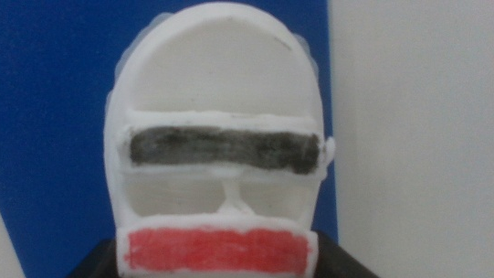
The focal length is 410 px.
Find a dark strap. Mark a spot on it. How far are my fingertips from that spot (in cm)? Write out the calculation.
Where the fingertips would meet: at (219, 266), depth ~ 11.9 cm
Dark strap: at (223, 149), depth ~ 8.9 cm
Ahead = object depth - fingertip depth = 8.9 - 11.9 = -3.0 cm
Right of the fingertips ~ 0.0 cm
Down from the fingertips ~ -3.2 cm
Straight-line distance = sqrt(ahead**2 + right**2 + down**2) = sqrt((-3.0)**2 + 0.0**2 + (-3.2)**2) = 4.4 cm
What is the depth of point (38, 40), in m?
0.13
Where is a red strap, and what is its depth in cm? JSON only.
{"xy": [216, 251], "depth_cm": 8.7}
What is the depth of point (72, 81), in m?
0.13
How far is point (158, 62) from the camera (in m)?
0.09
